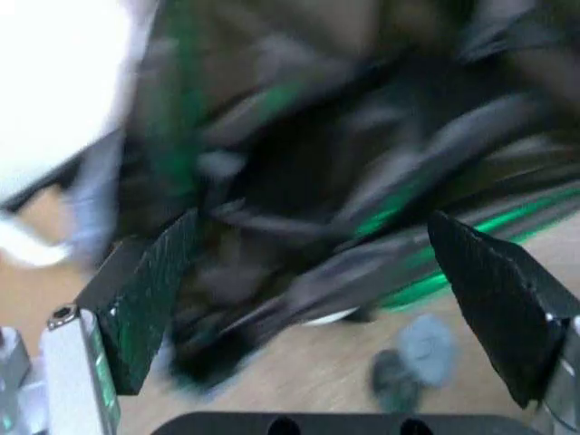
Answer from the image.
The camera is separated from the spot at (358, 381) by 361 millimetres.
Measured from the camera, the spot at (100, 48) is 404 millimetres away.
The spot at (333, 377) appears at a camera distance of 367 millimetres.
